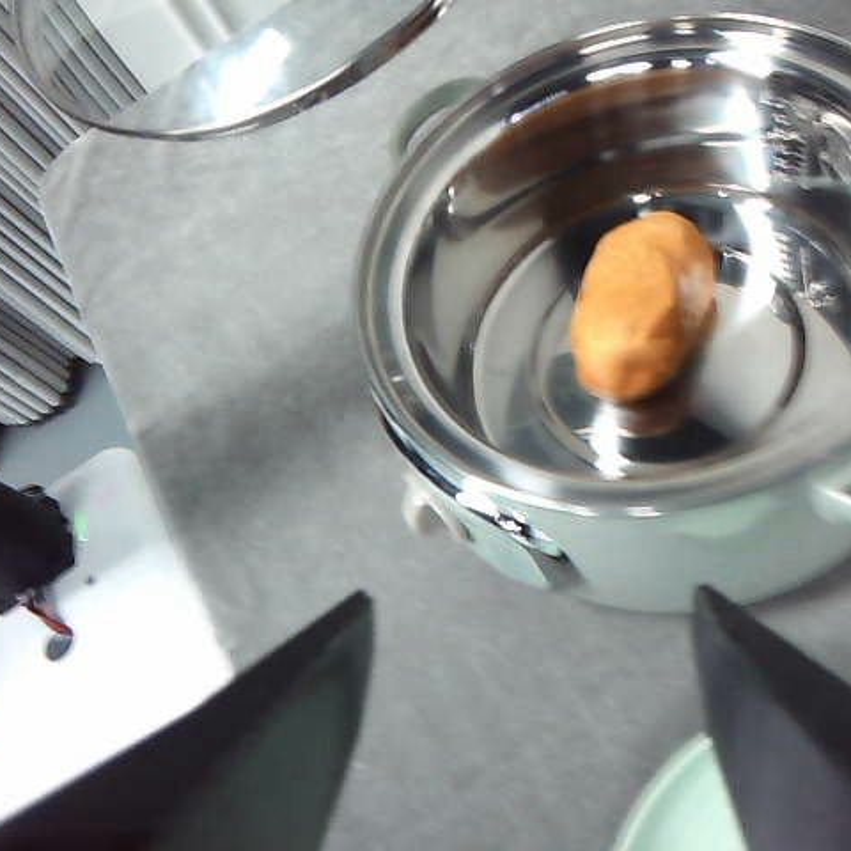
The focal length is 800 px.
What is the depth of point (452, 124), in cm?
37.0
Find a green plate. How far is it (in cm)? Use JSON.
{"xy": [681, 814], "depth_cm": 32.6}
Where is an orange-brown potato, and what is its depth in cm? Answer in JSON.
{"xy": [646, 300], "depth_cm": 33.6}
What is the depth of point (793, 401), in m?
0.371
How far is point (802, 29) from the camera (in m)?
0.327
